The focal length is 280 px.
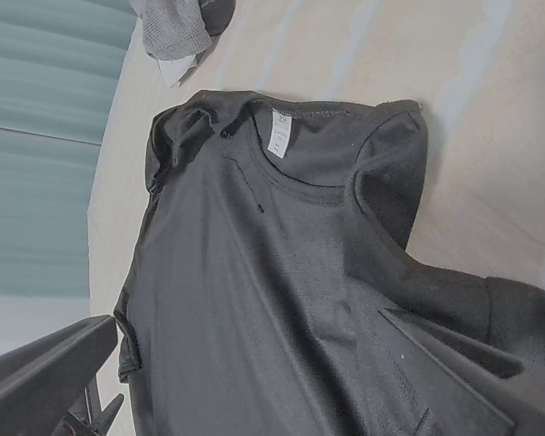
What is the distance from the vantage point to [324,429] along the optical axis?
0.472ft

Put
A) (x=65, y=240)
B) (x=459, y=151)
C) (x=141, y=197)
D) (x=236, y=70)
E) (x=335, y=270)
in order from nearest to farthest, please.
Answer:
(x=459, y=151)
(x=335, y=270)
(x=236, y=70)
(x=141, y=197)
(x=65, y=240)

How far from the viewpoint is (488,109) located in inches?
3.86

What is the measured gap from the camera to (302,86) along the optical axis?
18.2 cm

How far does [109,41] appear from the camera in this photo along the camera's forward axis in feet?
3.642

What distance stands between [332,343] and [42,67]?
1689 mm

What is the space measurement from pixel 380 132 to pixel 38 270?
8.702 feet

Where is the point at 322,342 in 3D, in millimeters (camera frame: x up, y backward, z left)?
(-72, -157, -29)

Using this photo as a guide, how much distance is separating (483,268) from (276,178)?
13.5 centimetres

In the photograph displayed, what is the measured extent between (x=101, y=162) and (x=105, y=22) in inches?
29.21

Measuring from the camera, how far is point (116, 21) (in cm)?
106.1

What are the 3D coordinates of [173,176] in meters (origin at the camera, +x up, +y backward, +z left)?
(0.049, -0.322, 0.119)

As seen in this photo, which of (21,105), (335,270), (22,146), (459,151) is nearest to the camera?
(459,151)

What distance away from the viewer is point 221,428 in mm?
227

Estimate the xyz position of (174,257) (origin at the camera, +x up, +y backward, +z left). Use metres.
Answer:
(-0.049, -0.320, 0.114)

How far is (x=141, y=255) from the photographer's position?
42.4 centimetres

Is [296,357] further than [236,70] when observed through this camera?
No

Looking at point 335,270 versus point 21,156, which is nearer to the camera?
point 335,270

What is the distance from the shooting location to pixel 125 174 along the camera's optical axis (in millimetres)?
611

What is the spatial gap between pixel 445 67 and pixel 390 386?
0.151 meters

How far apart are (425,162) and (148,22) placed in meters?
0.318

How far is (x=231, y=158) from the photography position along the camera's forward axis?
0.240 metres
